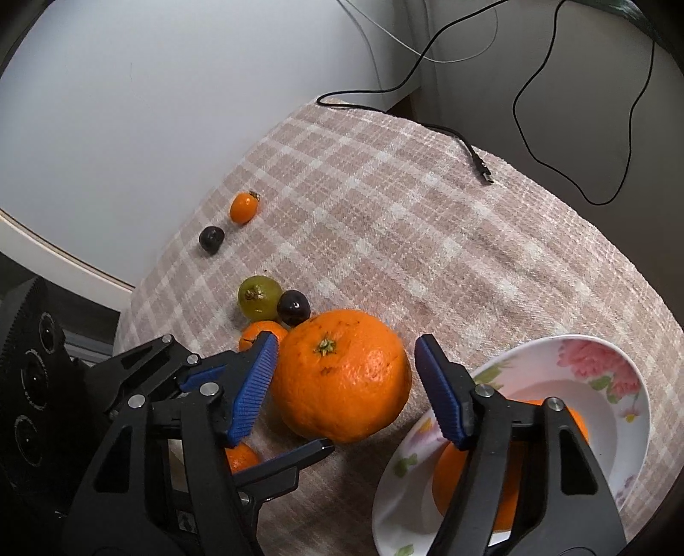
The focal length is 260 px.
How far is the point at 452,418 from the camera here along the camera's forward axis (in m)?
0.069

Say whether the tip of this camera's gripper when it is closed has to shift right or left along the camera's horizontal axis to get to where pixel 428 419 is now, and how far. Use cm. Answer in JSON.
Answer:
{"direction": "right", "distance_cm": 3.8}

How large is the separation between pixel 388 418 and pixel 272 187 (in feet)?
0.714

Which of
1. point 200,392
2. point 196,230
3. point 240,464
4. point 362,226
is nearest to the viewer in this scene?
point 200,392

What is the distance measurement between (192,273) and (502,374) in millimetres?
261

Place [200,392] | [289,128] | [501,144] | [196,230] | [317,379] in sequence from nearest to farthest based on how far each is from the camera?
[200,392], [317,379], [196,230], [289,128], [501,144]

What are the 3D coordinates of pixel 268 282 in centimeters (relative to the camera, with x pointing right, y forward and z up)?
(-5.1, 17.4, -0.9)

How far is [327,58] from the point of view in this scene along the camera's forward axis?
279mm

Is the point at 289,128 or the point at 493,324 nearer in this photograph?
the point at 493,324

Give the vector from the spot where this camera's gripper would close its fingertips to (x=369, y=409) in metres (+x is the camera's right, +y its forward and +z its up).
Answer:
(0.010, -0.028, -0.023)

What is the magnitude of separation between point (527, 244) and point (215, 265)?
25.6 cm

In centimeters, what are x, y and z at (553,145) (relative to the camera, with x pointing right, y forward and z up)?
(35.4, 30.0, 21.0)

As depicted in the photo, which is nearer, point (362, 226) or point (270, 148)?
point (362, 226)

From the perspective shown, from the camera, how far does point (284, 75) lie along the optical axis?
10.23 inches

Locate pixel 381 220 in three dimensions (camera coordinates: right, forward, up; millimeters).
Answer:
(28, 189, 37)

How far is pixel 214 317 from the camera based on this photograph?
0.200 meters

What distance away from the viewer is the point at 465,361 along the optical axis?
0.137 meters

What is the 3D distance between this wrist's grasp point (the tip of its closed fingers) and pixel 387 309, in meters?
0.046

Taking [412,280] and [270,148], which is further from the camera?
[270,148]

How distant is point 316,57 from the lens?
0.883 ft

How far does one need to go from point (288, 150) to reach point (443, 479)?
296mm

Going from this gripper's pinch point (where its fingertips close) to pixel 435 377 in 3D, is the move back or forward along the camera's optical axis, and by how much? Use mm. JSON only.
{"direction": "back", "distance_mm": 41}

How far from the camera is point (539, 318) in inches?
5.13

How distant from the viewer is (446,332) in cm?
14.7

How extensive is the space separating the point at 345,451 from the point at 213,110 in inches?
13.51

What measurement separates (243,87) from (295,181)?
150 millimetres

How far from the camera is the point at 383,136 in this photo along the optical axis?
0.222 metres
